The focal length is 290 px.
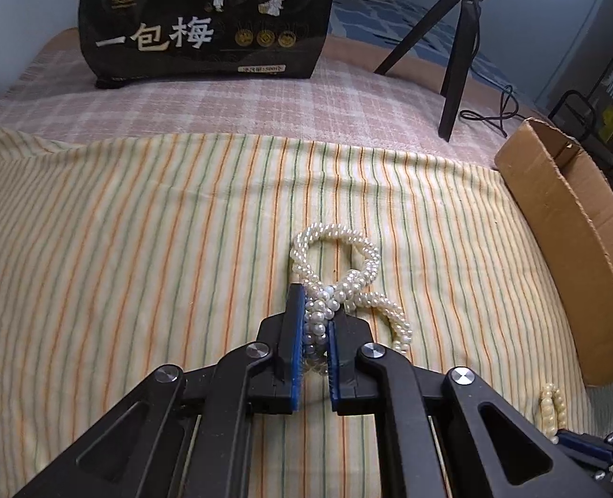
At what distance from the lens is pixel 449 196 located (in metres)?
0.204

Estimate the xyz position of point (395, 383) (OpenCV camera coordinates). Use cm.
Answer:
(2.2, 3.5, 6.6)

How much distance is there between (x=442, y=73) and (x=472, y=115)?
0.384ft

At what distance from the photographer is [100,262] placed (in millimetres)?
127

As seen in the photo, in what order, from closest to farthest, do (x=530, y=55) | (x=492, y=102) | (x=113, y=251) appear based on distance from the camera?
(x=113, y=251) → (x=492, y=102) → (x=530, y=55)

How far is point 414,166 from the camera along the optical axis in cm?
21.2

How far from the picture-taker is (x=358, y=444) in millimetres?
113

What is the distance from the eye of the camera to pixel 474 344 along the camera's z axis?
0.148 meters

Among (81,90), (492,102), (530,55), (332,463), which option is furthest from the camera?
(530,55)

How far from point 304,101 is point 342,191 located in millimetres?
108

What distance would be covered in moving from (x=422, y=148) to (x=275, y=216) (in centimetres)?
15.4

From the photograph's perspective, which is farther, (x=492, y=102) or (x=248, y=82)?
(x=492, y=102)

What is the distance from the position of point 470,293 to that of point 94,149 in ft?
0.887

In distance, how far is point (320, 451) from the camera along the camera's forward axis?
0.360 feet

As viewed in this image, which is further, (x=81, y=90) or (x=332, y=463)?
(x=81, y=90)

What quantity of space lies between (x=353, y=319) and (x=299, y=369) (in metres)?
0.029

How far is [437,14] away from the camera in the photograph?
0.211m

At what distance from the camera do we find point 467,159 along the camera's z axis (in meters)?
0.246

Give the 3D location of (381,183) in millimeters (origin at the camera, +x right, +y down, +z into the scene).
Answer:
(52, -44, 191)

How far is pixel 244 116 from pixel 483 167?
0.223 meters

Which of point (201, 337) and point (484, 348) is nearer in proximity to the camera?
point (201, 337)

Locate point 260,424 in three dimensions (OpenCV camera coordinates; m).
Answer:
(-0.020, 0.078, 0.111)

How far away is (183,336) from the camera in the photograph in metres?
0.123
